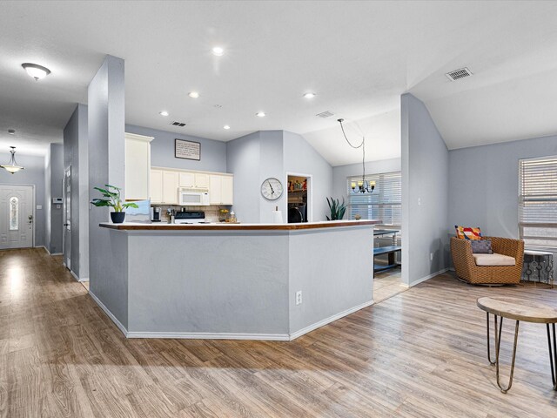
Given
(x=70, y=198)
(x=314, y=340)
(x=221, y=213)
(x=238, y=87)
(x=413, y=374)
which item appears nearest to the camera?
(x=413, y=374)

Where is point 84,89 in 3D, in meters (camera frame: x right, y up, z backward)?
(-2.69, 1.67, -4.14)

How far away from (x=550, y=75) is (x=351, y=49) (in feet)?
9.09

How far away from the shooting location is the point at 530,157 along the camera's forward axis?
486 centimetres

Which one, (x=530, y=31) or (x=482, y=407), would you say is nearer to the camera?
(x=482, y=407)

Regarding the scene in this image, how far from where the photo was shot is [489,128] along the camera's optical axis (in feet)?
16.1

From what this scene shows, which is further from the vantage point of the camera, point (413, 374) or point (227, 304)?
point (227, 304)

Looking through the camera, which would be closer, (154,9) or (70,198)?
(154,9)

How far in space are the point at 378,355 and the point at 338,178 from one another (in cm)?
560

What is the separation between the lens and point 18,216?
344 inches

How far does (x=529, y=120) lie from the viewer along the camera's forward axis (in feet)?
14.9

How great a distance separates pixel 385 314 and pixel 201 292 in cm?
202

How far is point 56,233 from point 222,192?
15.3 ft

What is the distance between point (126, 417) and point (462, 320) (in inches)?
124

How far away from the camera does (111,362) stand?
224cm

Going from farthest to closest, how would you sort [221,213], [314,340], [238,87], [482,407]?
[221,213]
[238,87]
[314,340]
[482,407]

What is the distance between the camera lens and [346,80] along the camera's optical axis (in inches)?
155

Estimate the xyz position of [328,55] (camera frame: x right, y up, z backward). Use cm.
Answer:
(55, 169, -327)

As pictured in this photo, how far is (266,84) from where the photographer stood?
13.3 feet

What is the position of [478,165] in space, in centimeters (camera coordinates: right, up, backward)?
(361, 79, -538)

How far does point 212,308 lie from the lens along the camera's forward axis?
2.66m

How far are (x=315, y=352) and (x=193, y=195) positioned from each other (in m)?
4.68

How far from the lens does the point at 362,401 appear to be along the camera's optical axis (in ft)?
5.92
